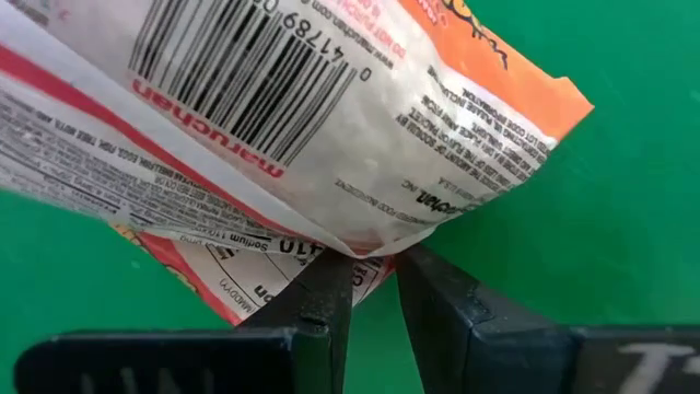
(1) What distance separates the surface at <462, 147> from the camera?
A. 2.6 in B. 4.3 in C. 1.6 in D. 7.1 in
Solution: A. 2.6 in
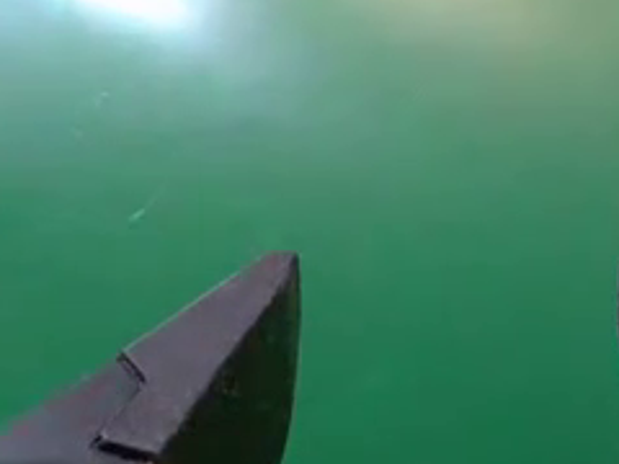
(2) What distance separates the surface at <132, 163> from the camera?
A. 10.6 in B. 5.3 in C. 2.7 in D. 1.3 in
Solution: A. 10.6 in
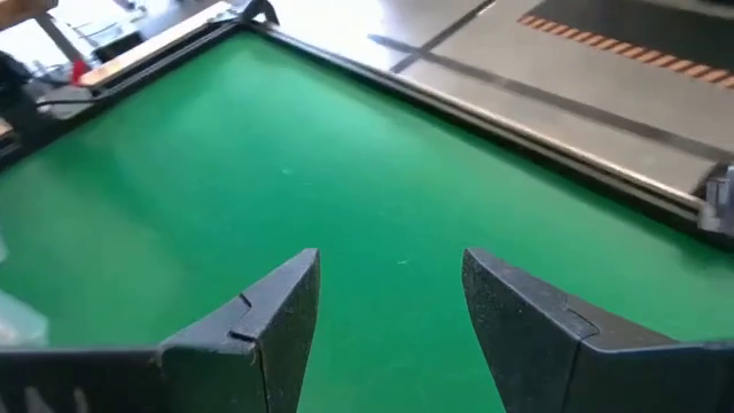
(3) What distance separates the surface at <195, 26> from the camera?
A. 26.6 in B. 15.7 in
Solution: A. 26.6 in
